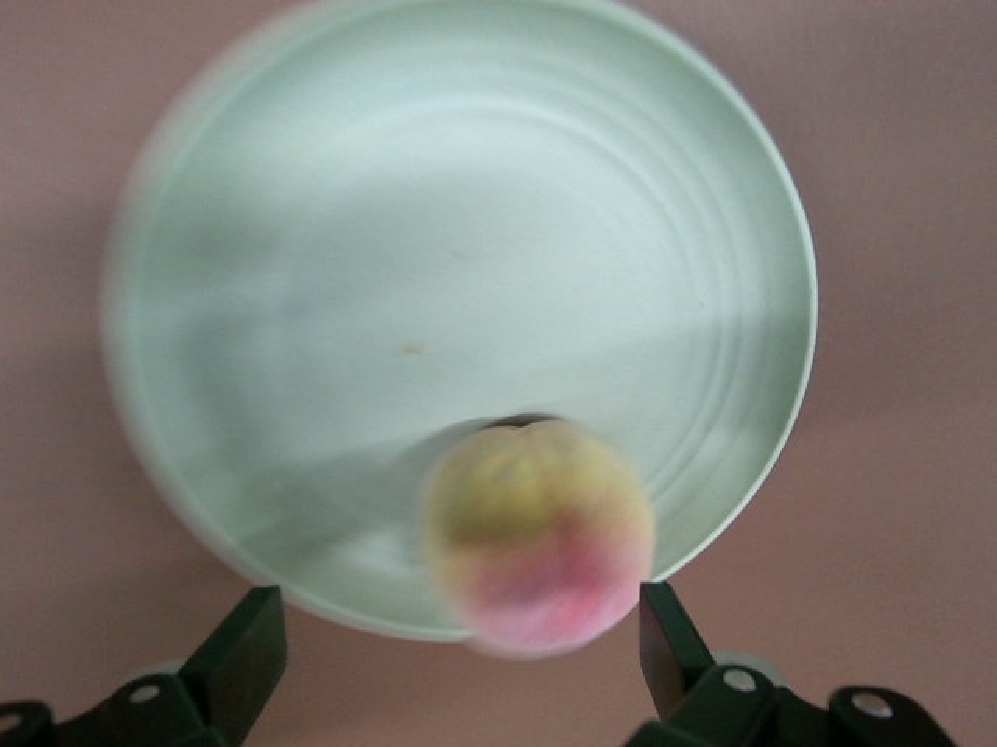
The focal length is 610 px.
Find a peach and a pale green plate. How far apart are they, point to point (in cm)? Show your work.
Peach: at (536, 537), depth ≈ 18.4 cm
Pale green plate: at (390, 235), depth ≈ 19.6 cm
Difference across the image ≈ 10.6 cm
Depth difference = 19.6 - 18.4 = 1.2 cm
Distance = √(difference across the image² + depth difference²) = √(10.6² + 1.2²) = 10.7 cm
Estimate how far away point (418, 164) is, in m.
0.189
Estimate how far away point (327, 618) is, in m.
0.260
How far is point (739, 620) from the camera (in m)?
0.281
